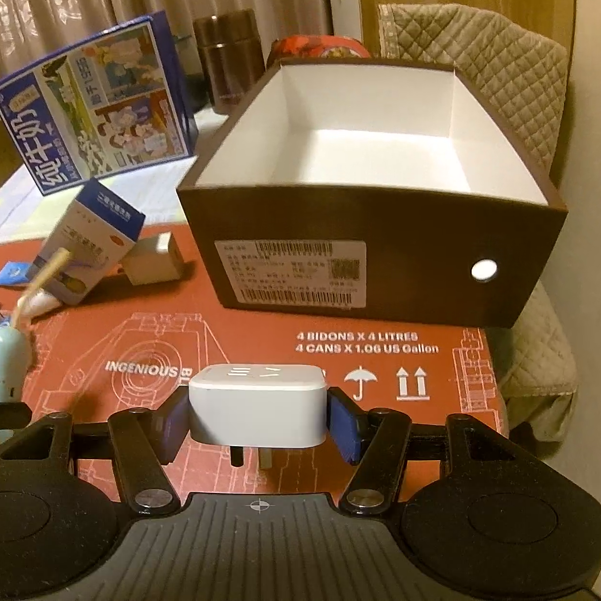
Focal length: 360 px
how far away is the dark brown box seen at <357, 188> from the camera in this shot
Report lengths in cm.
18.4 cm
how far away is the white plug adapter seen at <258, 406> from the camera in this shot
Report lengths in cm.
12.0 cm
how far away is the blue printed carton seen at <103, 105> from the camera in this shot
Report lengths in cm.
41.2 cm
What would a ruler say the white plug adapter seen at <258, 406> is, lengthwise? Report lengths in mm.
48 mm
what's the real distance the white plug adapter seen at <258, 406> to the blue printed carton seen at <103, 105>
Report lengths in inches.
18.8 in
